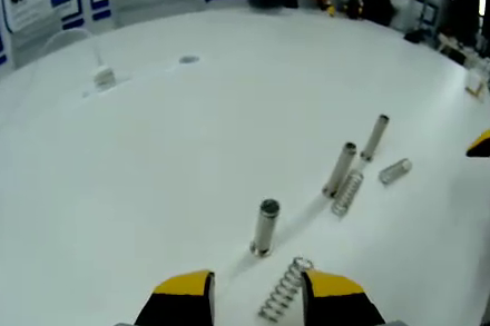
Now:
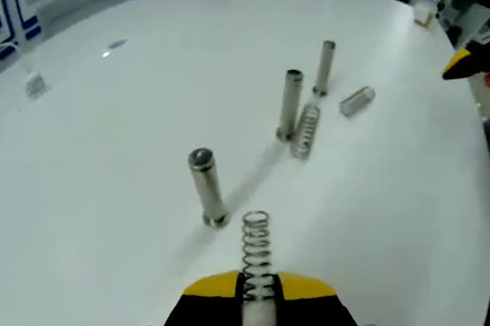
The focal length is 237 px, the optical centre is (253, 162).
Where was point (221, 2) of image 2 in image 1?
[290, 39]
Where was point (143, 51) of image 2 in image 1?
[214, 75]
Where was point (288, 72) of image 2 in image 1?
[346, 145]
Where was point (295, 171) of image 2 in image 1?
[333, 225]
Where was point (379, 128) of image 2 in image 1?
[408, 199]
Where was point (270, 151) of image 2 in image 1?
[314, 204]
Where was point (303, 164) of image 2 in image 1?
[340, 220]
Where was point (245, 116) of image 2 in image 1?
[300, 166]
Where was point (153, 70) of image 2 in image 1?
[222, 99]
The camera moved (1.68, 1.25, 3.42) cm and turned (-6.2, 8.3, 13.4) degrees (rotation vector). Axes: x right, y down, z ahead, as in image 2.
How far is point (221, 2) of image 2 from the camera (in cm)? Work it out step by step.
Match in image 1: (290, 39)
Lens distortion: too large to triangulate
Depth ≈ 51.5 cm
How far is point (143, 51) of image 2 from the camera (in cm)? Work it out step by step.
Match in image 1: (214, 75)
Lens distortion: too large to triangulate
Depth ≈ 30.8 cm
